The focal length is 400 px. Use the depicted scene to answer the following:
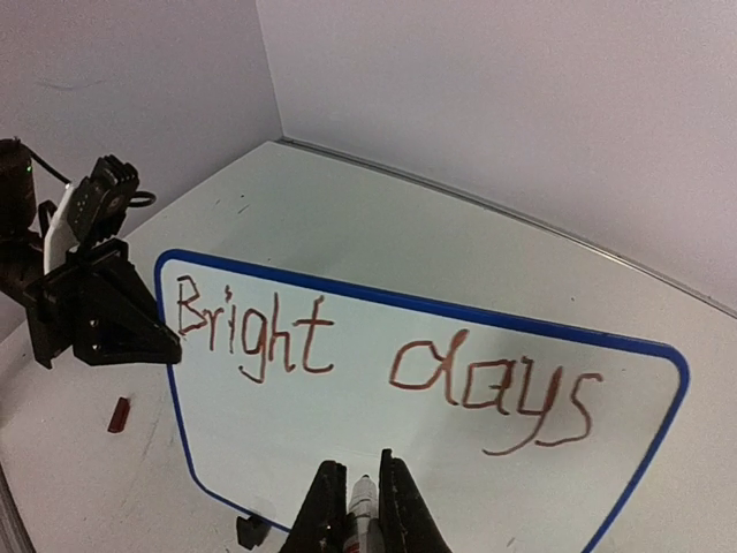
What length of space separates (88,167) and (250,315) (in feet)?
1.68

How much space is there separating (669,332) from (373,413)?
1.281ft

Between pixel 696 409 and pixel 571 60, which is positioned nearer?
pixel 696 409

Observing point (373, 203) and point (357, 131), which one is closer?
point (373, 203)

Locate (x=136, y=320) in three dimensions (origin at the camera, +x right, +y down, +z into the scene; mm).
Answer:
(-145, 27, 228)

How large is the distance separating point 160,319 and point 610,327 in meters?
0.44

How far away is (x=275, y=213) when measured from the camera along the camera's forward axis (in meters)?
0.59

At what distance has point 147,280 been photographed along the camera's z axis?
1.692ft

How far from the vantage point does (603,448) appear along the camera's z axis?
163 mm

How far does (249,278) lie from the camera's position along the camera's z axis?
7.99 inches

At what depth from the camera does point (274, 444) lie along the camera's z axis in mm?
234

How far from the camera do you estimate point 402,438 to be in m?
0.20

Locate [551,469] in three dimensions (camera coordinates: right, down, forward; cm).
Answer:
(10.1, 10.1, 17.7)

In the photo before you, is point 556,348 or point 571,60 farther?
point 571,60

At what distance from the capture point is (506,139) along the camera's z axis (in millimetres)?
497

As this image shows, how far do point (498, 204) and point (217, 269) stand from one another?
472 mm

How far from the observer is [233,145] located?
72.1 cm

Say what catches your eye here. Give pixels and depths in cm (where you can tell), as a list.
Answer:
- marker (364,507)
- small red-brown cap (119,414): 36.0 cm
- whiteboard (346,438): 21.3 cm
